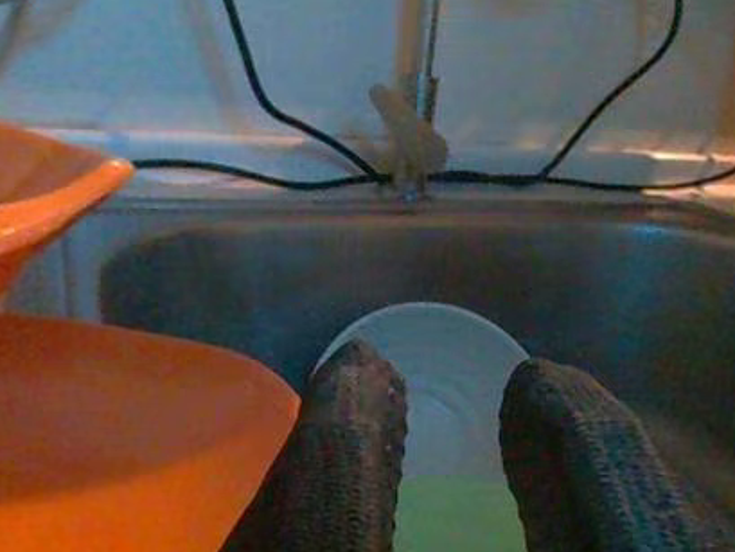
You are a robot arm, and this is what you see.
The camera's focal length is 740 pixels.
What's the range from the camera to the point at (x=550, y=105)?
64.8 cm
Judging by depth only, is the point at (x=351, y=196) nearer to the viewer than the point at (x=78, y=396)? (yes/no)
no
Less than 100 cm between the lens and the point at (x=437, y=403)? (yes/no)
yes
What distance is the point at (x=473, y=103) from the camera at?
61.9 cm
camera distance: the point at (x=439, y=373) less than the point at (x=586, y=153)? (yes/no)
yes
